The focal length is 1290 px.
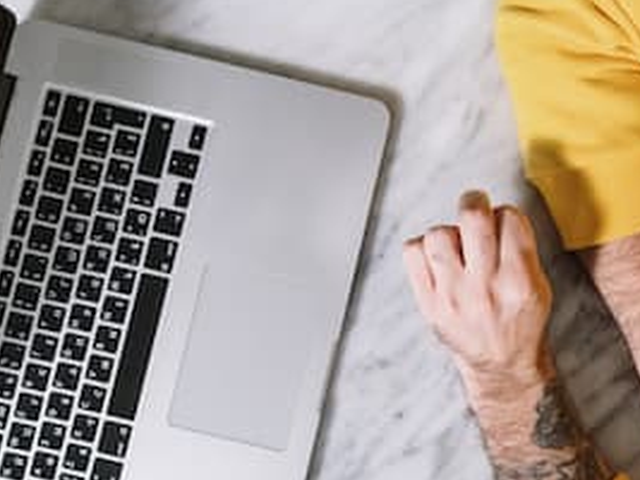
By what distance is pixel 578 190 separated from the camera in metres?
0.82

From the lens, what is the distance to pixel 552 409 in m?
0.80

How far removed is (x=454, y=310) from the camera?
0.78 meters

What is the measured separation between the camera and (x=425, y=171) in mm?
838

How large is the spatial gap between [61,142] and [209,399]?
0.19 m

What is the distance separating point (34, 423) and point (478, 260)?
0.30 m

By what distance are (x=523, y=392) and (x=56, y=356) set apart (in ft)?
0.97

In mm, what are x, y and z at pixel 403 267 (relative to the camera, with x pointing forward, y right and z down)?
(833, 54, 18)

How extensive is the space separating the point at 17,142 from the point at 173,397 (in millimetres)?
191

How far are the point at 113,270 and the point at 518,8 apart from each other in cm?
31

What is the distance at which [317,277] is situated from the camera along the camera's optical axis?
823mm

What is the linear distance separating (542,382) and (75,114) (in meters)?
0.34

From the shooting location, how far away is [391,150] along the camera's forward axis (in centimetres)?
84

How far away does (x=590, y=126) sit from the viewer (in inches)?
31.9

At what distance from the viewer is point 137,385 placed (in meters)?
0.83

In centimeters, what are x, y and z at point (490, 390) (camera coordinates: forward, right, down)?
(80, 11, 9)

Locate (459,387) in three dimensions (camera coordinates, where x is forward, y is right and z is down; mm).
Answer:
(836, 91, 96)

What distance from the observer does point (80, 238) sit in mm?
838
